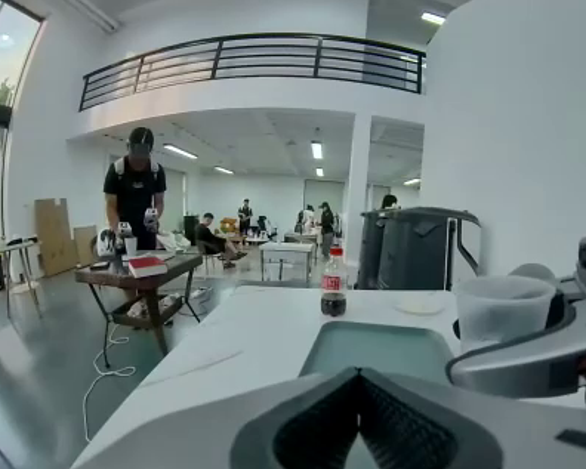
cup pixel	(509,308)
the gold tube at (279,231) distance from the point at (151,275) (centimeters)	Not found.
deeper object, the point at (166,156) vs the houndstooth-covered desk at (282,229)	Not in frame.
